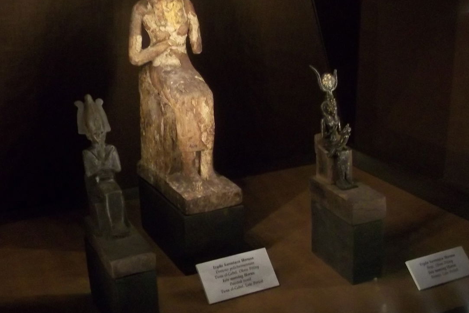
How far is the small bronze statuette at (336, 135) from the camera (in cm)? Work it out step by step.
Opposite edges: (327, 72), (337, 187)
True size ≈ 16.2 cm
Size in pixels = √((337 − 327)² + (187 − 72)²) = 115 px
Focal length ≈ 640 px
Depth = focal length × true size ÷ size in pixels = 640 × 16.2 ÷ 115 = 90.2 cm
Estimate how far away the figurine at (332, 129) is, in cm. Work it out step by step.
Opposite edges: (333, 70), (342, 189)
True size ≈ 16.7 cm
Size in pixels = √((342 − 333)² + (189 − 70)²) = 119 px
Depth = focal length × true size ÷ size in pixels = 640 × 16.7 ÷ 119 = 89.8 cm
